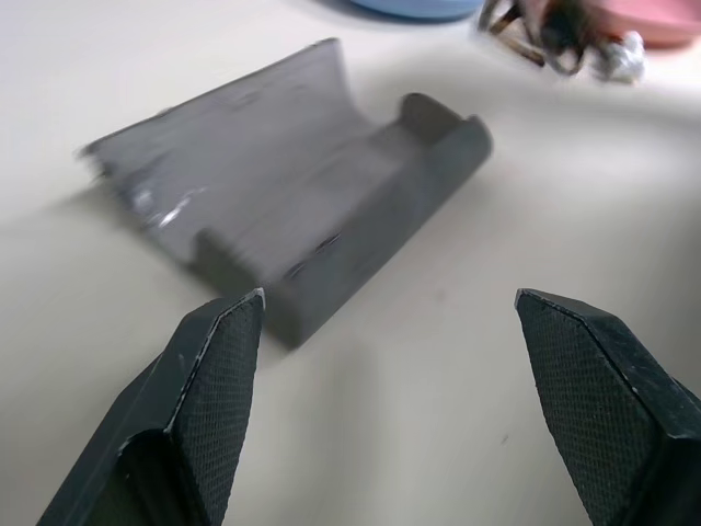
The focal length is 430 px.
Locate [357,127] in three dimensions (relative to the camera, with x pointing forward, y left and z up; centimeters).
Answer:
(25.6, -0.4, 8.2)

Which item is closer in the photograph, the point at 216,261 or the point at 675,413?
the point at 675,413

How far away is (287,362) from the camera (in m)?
0.15

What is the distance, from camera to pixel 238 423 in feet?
0.26

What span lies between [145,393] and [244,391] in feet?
0.09

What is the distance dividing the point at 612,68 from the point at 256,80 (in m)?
0.30

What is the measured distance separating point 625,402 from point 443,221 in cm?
15.5

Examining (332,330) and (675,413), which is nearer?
(675,413)

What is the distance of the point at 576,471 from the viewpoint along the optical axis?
7.6cm

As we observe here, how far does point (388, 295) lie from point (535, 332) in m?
0.09

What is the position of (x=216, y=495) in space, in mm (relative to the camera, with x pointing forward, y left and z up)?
(68, 21, -37)

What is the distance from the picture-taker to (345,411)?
14.2 centimetres

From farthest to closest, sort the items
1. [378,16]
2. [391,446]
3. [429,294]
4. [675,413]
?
[378,16] > [429,294] > [391,446] > [675,413]

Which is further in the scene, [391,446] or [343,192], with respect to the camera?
[343,192]

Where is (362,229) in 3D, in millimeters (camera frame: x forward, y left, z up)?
(168, -4, 14)

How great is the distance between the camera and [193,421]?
0.203 ft

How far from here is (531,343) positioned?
0.320 feet

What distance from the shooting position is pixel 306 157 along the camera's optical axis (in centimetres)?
23.4

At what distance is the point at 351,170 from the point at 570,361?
0.560ft

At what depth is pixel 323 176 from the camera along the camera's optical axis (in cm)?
22.4

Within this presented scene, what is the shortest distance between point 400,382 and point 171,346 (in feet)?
0.32

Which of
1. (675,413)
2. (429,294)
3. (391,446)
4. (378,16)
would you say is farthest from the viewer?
(378,16)

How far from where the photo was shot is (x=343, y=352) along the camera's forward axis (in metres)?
0.16
